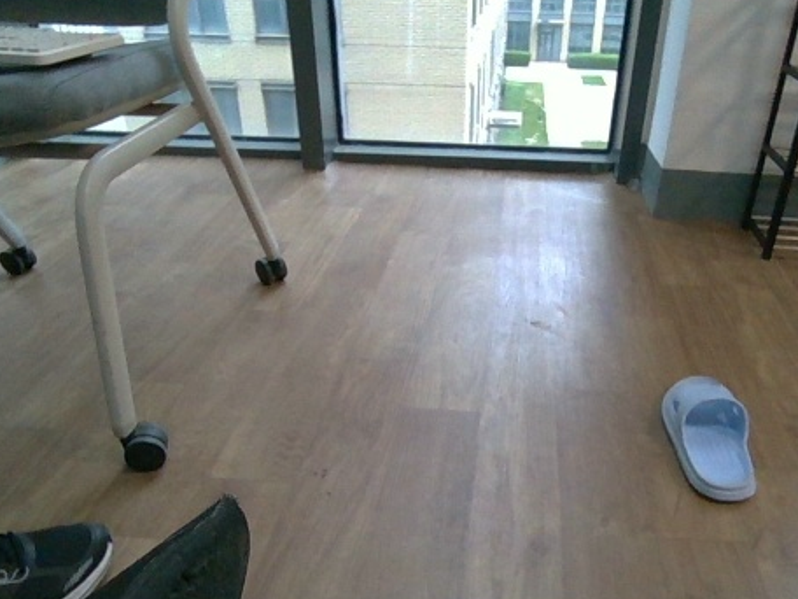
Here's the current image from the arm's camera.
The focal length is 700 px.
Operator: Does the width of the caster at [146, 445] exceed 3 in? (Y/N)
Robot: N
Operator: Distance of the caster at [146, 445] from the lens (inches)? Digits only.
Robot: 32.8
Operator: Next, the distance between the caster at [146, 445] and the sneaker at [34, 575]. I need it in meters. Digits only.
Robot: 0.201
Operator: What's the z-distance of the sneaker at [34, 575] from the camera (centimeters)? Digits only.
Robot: 66.7
